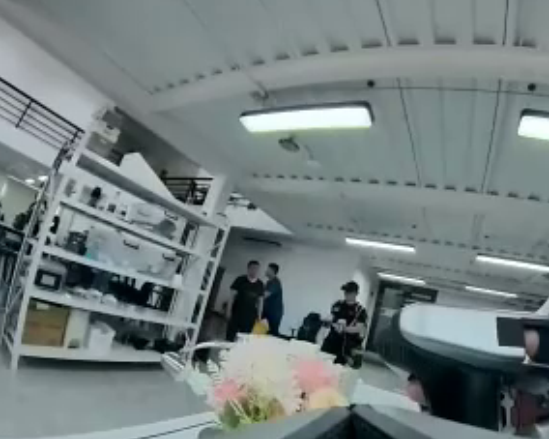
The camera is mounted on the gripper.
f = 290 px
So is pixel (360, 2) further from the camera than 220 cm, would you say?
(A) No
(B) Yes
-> (A)
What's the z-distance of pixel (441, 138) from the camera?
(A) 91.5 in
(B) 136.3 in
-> (A)
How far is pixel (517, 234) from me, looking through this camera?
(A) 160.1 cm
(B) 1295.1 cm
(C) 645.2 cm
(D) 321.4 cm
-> (D)
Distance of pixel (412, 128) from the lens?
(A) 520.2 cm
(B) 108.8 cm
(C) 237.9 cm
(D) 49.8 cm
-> (C)
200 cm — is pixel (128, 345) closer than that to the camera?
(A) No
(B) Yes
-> (A)
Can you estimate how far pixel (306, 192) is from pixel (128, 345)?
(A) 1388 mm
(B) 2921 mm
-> (B)
